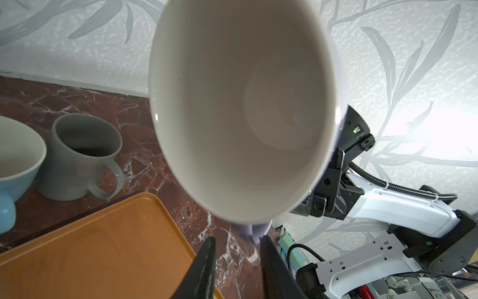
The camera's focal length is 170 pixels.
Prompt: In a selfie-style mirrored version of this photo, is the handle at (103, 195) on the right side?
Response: yes

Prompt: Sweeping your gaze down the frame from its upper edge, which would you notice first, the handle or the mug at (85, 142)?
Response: the mug

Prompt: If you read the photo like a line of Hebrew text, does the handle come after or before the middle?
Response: after

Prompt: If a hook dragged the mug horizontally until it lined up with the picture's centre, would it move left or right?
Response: right

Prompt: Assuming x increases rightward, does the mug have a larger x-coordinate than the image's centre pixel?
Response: no

